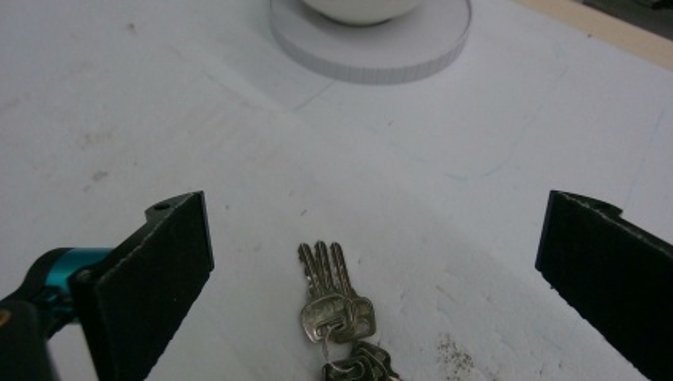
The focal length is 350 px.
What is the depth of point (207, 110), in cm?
23.8
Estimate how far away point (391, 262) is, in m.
0.188
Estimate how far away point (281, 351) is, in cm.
16.4
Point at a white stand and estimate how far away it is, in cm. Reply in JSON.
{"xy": [396, 51], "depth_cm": 25.2}
